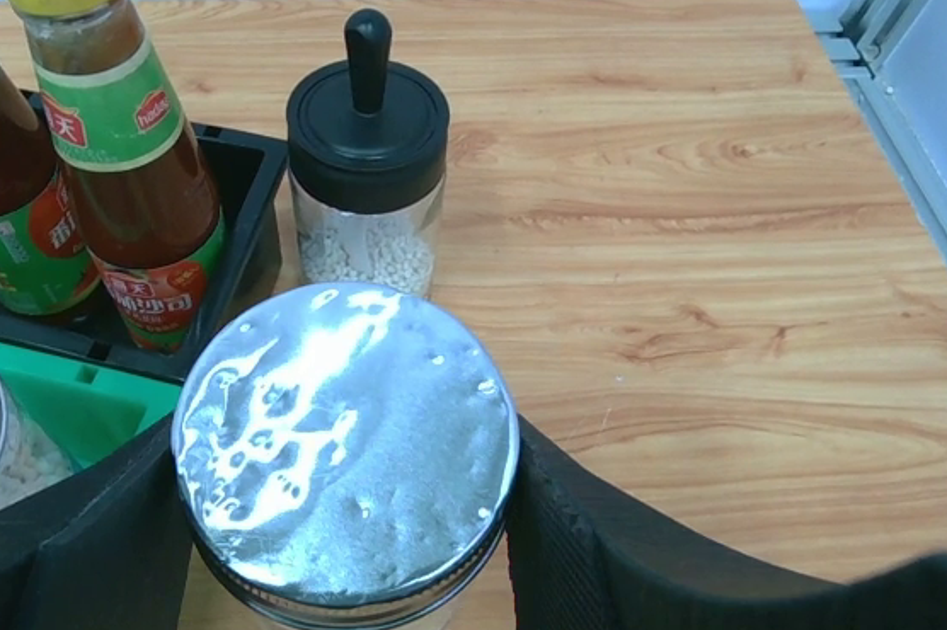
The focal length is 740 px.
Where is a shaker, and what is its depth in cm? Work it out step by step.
Pixel: (343, 431)
Opposite edges: (220, 333), (470, 583)
Apparent size = sqrt((470 - 220)^2 + (583 - 333)^2) = 354 px
Actual size: about 5.8 cm
Distance = focal length * actual size / apparent size = 740 * 5.8 / 354 = 12.1 cm
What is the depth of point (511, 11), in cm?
48.4
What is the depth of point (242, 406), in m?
0.12
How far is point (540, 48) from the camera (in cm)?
46.5
